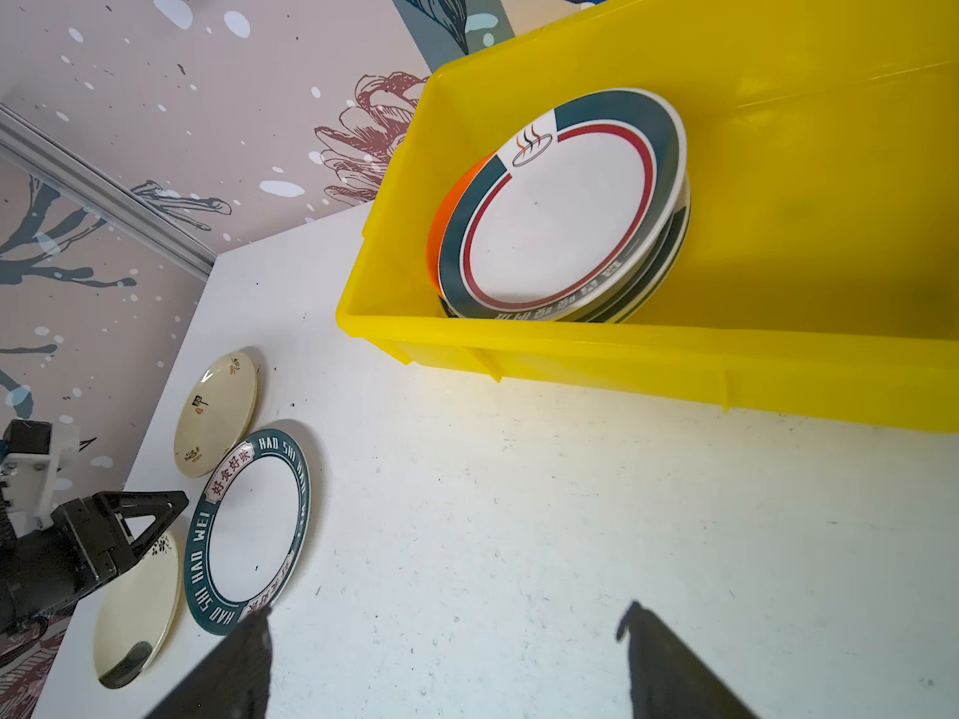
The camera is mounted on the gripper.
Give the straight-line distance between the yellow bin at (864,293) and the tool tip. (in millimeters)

About 290 mm.

